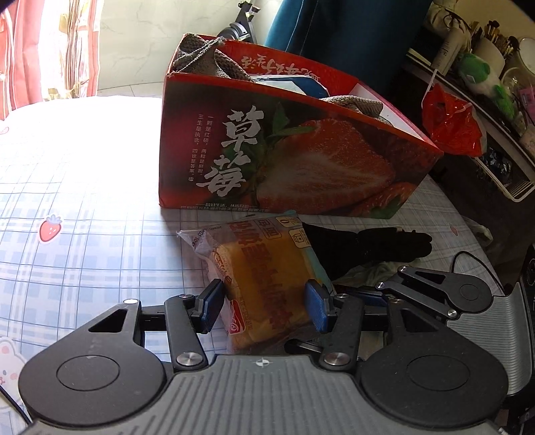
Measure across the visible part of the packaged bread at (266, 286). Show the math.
Real size ≈ 8.4 cm
Edge pixels: (238, 221), (287, 335)
Apparent size = √((287 - 238)² + (335 - 221)²) = 124 px
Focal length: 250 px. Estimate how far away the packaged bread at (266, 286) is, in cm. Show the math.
Depth = focal length × real size / apparent size = 250 × 8.4 / 124 = 16.9 cm
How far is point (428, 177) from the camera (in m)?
0.51
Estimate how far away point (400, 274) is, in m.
0.18
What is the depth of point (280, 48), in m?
0.41
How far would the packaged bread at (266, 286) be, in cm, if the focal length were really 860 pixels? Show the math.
Depth = focal length × real size / apparent size = 860 × 8.4 / 124 = 58.3 cm
